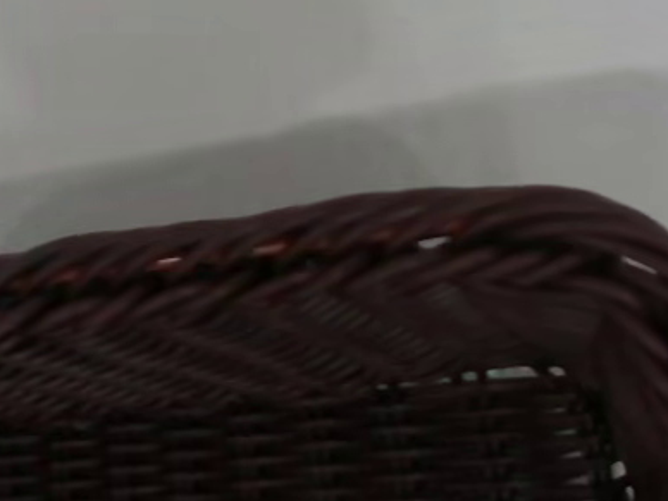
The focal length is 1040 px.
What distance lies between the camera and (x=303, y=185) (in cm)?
31.6

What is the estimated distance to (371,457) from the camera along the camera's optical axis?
0.949ft

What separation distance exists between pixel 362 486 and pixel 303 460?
0.02m

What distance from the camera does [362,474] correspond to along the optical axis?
289 millimetres

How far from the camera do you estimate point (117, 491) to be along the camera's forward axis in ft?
0.98

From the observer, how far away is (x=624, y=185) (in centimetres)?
29.1

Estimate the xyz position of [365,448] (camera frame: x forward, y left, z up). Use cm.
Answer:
(29.0, -0.9, -5.4)

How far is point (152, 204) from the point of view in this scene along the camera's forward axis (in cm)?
32.9

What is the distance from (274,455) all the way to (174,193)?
0.287 ft

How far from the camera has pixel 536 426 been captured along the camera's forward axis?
28.0 cm

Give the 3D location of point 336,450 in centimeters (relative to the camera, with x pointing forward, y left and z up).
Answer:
(29.1, -0.1, -5.5)

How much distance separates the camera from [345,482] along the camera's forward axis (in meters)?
0.29

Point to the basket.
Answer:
(374, 247)
